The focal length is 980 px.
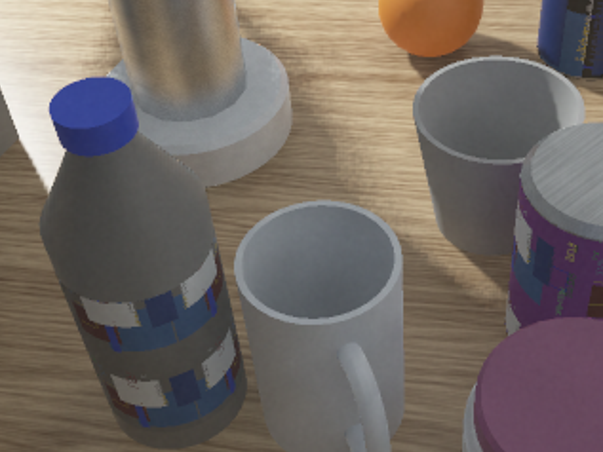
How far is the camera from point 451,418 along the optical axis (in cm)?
46.0

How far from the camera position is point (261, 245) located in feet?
1.379

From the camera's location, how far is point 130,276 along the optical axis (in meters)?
0.375

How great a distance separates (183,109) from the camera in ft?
1.876

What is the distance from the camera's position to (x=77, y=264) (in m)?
0.375

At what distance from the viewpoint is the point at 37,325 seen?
0.524m

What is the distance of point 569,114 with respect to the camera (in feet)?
1.652
